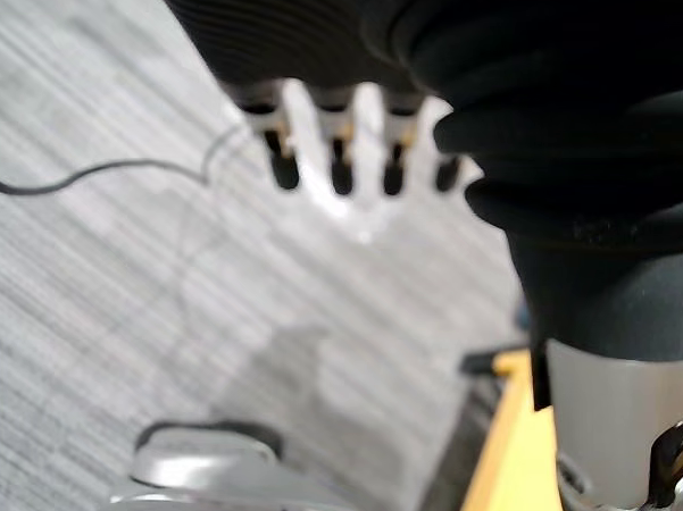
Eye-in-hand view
How far does point <452, 354> lie from the point of view of this shot? Give it in cm. 66.6cm
How far does point <209, 170> lie from the point of view of this shot? Give it in cm. 63.5cm
How far does point <590, 376> lie from the point of view of this shot? Give it in cm. 6.0cm
How far does point <47, 454> lie from the point of view of this shot? Give it in cm. 44.6cm
How far does point <416, 313> lie from the point of view of this shot? Give it in cm. 67.2cm
